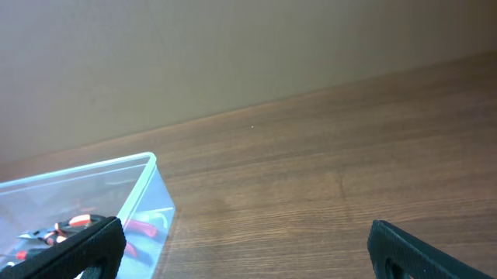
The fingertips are 0.18 m off the table.
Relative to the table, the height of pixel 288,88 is 0.02 m.
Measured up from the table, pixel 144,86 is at 0.11 m.
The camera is 0.25 m above the table.
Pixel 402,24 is 0.10 m above the table.
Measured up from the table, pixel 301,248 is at 0.00 m.
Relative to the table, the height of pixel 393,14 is 0.13 m.
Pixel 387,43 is 0.07 m above the table.
